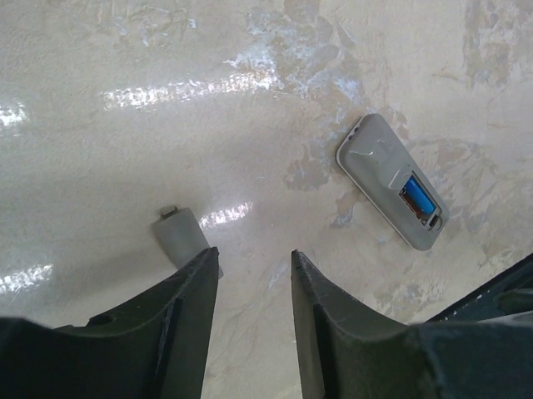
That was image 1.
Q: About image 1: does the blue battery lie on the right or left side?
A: right
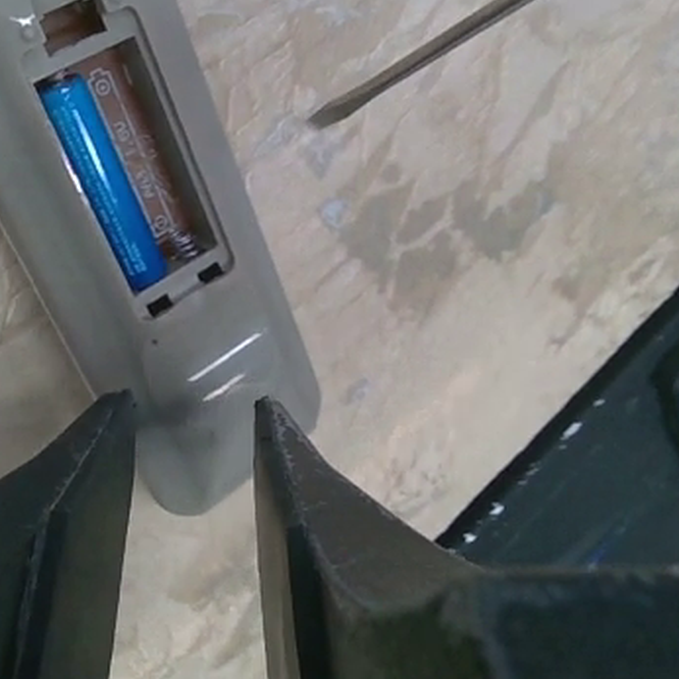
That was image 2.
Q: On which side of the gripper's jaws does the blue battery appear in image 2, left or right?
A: left
